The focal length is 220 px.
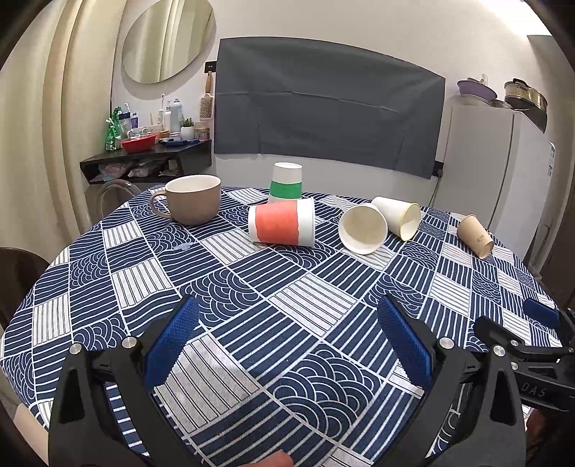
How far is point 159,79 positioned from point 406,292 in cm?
129.4

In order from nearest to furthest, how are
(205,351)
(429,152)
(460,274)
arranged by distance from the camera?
(205,351) < (460,274) < (429,152)

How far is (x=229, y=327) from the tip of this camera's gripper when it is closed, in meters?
0.100

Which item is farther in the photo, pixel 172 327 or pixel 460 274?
pixel 460 274

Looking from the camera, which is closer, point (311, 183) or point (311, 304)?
point (311, 304)

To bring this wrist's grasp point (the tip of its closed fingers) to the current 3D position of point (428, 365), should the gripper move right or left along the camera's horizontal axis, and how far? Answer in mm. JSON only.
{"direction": "right", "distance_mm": 51}

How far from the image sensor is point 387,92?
0.824m

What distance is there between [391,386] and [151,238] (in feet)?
1.223

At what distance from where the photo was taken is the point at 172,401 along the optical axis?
0.382ft

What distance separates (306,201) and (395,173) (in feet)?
3.083

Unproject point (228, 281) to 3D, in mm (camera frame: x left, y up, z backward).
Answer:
(68, -56, -250)

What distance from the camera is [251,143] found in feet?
3.227

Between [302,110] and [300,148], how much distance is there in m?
0.181

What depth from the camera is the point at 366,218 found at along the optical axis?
312mm

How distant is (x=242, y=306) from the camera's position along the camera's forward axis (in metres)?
0.219

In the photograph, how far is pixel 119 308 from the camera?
7.15 inches

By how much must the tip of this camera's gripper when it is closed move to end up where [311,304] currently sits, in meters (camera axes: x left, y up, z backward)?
(-0.027, -0.042, -0.101)

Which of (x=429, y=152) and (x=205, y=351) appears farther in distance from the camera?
(x=429, y=152)

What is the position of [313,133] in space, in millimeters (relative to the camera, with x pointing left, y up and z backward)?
(-123, 464, -947)

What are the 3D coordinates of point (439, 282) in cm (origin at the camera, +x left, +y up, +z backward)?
(-23.2, -7.4, -27.2)

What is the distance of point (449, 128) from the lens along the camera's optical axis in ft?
2.864

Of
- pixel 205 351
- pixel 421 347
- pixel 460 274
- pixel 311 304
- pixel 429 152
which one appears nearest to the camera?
pixel 421 347

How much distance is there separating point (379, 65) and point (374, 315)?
1101 mm

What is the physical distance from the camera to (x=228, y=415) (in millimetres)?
117

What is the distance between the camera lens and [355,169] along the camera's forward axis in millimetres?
1025

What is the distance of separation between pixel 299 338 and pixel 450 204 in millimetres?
1152

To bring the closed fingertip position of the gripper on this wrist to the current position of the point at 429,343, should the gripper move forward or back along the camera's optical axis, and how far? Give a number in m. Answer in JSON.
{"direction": "back", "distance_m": 0.066}
